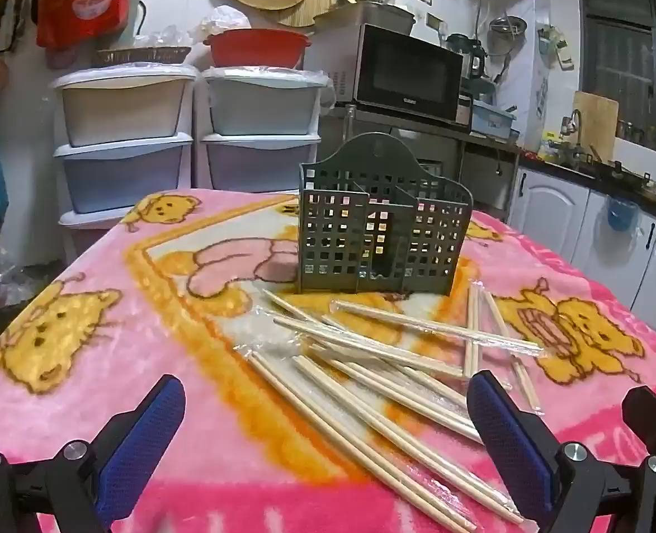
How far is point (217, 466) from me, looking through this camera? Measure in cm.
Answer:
approx. 15.8 centimetres
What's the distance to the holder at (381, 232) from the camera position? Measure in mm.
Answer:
approx. 340 millimetres
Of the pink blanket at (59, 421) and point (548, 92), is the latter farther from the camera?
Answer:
yes
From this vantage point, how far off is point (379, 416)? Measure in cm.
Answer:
approx. 19.7 centimetres
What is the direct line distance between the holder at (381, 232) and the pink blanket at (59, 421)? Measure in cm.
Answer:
approx. 32.1 centimetres
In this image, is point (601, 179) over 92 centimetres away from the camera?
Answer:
yes
